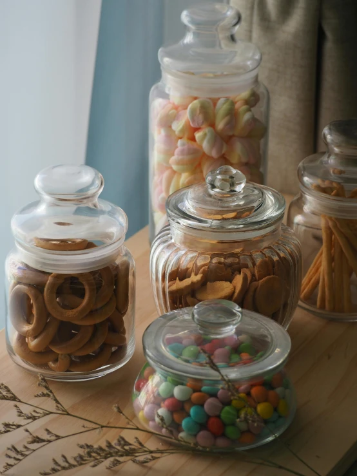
Of the glass lid @ (216,342) and the breadstick @ (327,263), the lower depth value goes to the glass lid.
The breadstick @ (327,263) is approximately 0.9 centimeters in width.
The larger object between the candy pile @ (212,400) and the pretzel ring @ (122,286) turns out to be the candy pile.
